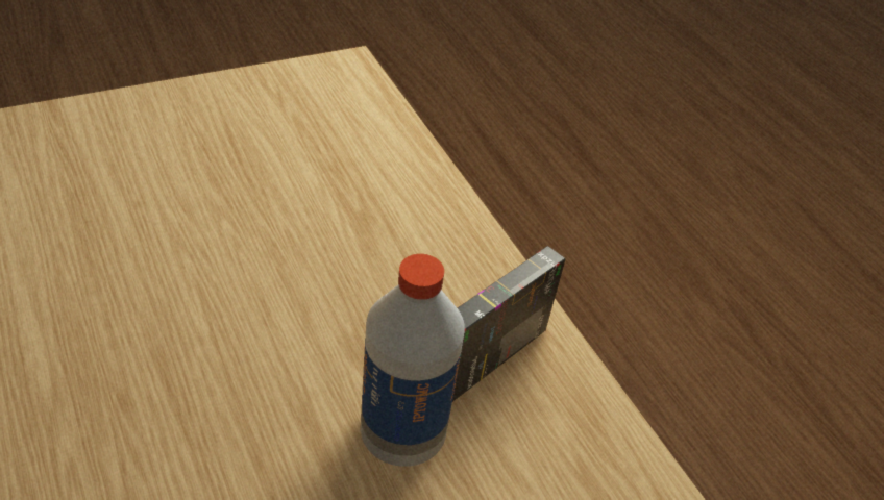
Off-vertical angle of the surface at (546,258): 90 degrees
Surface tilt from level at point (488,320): 89 degrees
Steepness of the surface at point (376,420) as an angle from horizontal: 90 degrees
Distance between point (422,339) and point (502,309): 5 inches
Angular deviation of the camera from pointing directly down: 46 degrees
